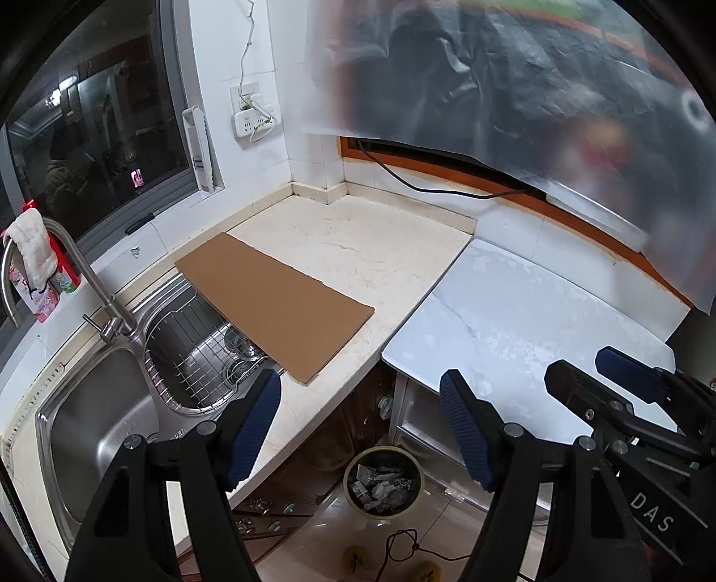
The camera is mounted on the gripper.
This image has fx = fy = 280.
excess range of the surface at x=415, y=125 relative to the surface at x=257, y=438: 14.2 inches.
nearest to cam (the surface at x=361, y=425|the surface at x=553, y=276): The surface at x=553, y=276.
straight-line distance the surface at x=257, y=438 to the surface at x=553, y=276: 24.4 inches.
